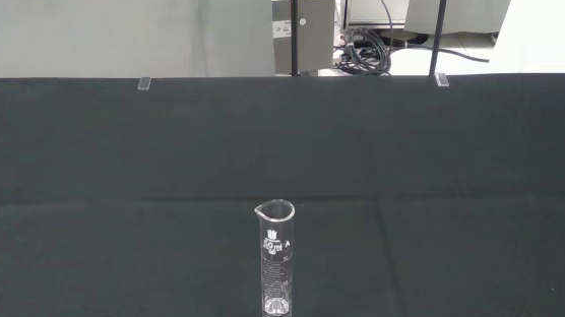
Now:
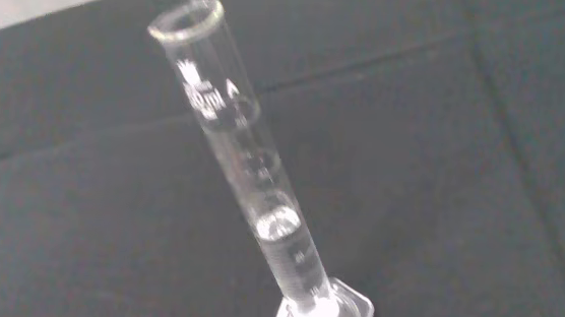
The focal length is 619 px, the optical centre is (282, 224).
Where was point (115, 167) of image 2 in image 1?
[124, 230]
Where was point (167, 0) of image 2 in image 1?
[157, 99]
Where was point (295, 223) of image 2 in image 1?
[286, 307]
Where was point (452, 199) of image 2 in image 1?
[357, 303]
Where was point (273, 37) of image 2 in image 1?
[244, 157]
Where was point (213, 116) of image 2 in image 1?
[274, 253]
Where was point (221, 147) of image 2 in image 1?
[269, 266]
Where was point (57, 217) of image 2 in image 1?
[80, 261]
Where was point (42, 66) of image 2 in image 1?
[48, 127]
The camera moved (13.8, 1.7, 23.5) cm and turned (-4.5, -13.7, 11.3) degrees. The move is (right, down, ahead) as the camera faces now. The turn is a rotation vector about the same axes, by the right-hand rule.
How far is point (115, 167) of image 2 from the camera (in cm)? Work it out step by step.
Match in image 1: (124, 230)
Lens distortion: small
Without the rotation = (124, 230) rotated by (4.5, 13.7, -11.3) degrees = (274, 198)
Disparity in x = 274 − 115 = 159 px
Pixels from centre = 274 − 282 = -8 px
Depth = (focal length × move right − pixels from centre × move ahead) / disparity = (619 × 13.8 − (-8) × 23.5) / 159 = (8542.2 − (-188)) / 159 = 8730.2 / 159 = 54.9 cm
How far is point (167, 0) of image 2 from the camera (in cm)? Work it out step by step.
Match in image 1: (157, 99)
Lens distortion: small
Without the rotation = (157, 99) rotated by (4.5, 13.7, -11.3) degrees = (278, 64)
Disparity in x = 278 − 167 = 111 px
Pixels from centre = 278 − 282 = -4 px
Depth = (focal length × move right − pixels from centre × move ahead) / disparity = (619 × 13.8 − (-4) × 23.5) / 111 = (8542.2 − (-94)) / 111 = 8636.2 / 111 = 77.8 cm
